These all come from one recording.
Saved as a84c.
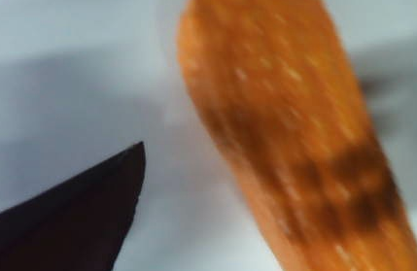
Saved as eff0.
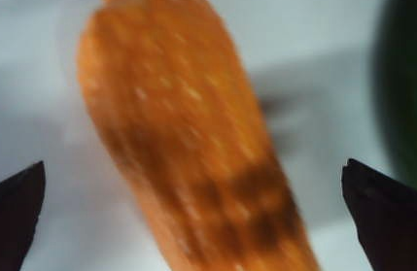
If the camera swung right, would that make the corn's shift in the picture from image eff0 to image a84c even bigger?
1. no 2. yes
1.

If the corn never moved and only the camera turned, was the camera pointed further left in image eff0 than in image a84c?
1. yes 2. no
2.

